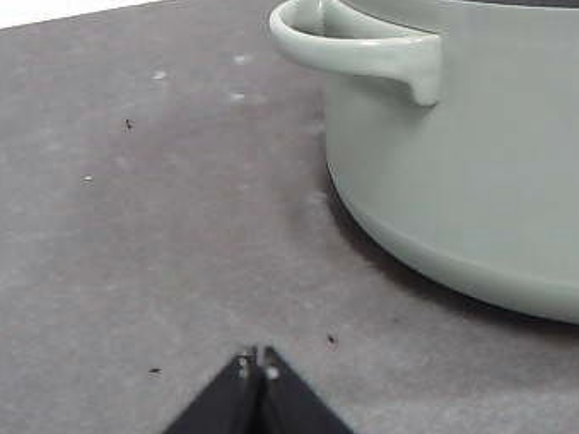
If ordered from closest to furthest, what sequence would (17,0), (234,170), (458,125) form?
(458,125) < (234,170) < (17,0)

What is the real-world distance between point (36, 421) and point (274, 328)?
0.331 ft

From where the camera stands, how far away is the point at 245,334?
32.6 cm

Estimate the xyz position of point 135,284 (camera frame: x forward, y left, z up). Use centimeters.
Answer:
(36.4, 7.3, -3.2)

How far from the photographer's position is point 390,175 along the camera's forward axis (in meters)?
0.307

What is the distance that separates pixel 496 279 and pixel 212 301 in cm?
12.5

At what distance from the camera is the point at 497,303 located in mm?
301

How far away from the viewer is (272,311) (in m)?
0.336

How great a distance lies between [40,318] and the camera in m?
0.349

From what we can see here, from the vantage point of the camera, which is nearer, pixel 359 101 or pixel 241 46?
pixel 359 101

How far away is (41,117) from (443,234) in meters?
0.353

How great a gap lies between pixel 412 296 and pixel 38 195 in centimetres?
23.6

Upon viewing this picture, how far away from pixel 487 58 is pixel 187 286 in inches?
6.90

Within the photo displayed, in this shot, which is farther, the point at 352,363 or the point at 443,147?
the point at 352,363

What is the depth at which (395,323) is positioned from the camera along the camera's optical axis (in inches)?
12.59

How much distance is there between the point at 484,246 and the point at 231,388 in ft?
0.625

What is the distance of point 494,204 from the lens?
27.4 centimetres

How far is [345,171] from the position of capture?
13.59 inches

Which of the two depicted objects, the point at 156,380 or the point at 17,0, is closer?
the point at 156,380

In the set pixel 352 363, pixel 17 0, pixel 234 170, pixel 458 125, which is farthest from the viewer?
pixel 17 0

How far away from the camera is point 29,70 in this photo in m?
0.635

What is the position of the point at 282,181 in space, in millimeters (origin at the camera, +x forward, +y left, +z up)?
(431, 4, 20)

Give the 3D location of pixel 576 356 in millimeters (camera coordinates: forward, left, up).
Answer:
(293, -106, -52)
